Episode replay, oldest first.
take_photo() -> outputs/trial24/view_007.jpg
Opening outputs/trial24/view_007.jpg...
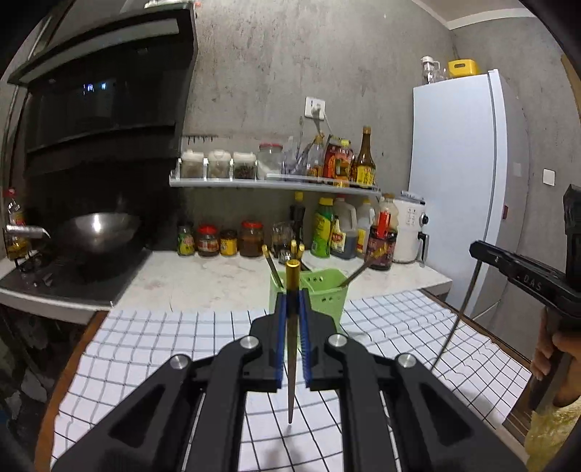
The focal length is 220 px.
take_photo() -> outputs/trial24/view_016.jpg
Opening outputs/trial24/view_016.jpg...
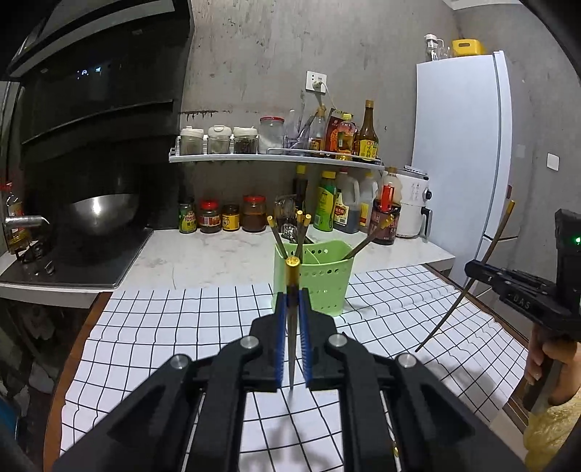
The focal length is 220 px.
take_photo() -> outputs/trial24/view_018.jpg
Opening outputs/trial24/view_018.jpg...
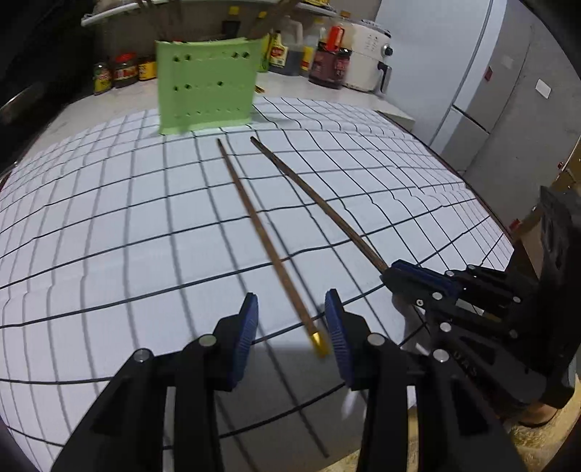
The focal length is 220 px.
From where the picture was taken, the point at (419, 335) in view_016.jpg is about 369 millimetres away.
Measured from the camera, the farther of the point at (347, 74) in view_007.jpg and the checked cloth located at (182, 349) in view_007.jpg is the point at (347, 74) in view_007.jpg.
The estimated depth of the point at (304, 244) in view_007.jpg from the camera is 950 millimetres.
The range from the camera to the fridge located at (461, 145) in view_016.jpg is 666 millimetres.
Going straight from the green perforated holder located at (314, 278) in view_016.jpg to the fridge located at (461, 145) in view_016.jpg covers 879 millimetres.
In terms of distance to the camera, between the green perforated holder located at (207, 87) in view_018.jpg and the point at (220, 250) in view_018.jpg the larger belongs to the green perforated holder located at (207, 87) in view_018.jpg.
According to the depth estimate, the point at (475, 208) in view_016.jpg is 659 millimetres from the camera.
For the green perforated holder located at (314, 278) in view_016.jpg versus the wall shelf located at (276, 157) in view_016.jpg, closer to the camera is the green perforated holder.
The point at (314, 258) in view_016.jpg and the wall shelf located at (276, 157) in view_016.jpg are 401 millimetres apart.
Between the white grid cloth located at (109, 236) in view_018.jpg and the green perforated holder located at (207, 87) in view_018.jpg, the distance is 213 millimetres.
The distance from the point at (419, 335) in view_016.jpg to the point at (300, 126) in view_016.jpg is 728 millimetres.
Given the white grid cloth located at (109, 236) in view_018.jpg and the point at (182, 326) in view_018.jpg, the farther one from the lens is the white grid cloth located at (109, 236) in view_018.jpg.
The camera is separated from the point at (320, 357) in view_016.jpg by 76 millimetres.
